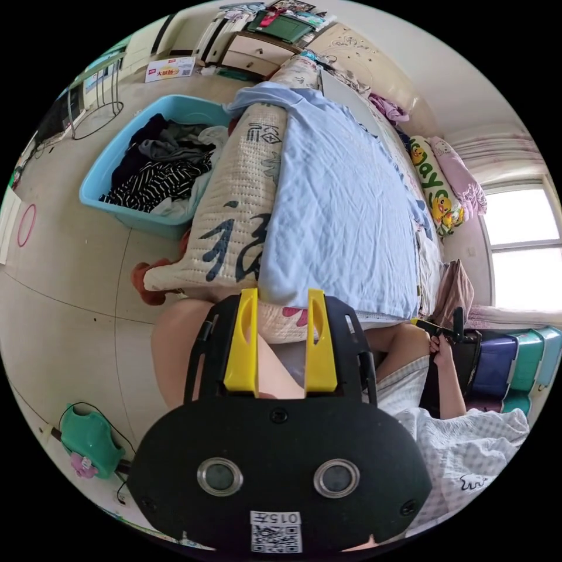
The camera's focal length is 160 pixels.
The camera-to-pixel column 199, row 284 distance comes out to 170 millimeters.
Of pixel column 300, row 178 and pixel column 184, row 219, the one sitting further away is pixel column 184, row 219.
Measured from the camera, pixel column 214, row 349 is 74 millimeters away.
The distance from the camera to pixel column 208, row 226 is 185 millimeters.
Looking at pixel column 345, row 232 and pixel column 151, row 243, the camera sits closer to pixel column 345, row 232.
